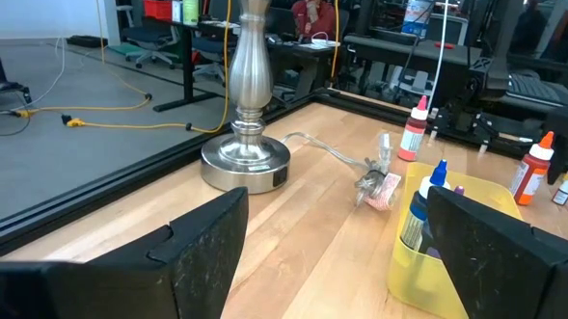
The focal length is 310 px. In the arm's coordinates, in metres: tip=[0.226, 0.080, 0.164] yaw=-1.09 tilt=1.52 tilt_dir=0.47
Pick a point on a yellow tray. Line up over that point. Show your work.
Yellow tray: at (420, 285)
Where the gripper would land: below the picture
Error right in the picture: about 0.114 m
Error up in the picture: about 0.115 m
Picture right, in the arm's axes = (cos(yaw), sin(yaw)) = (cos(-1.09), sin(-1.09)) = (0.462, -0.887)
Picture up, in the arm's axes = (-sin(yaw), cos(yaw)) = (0.887, 0.462)
Move = error right * picture right + error up * picture up = 0.114 * (0.462, -0.887) + 0.115 * (0.887, 0.462) = (0.155, -0.048) m
Goal = tip + move = (0.226, 0.080) + (0.155, -0.048) = (0.381, 0.032) m
Length of the move = sqrt(0.155^2 + (-0.048)^2) = 0.162 m
Lined up already (within 0.02 m)? 0.162 >= 0.02, so no
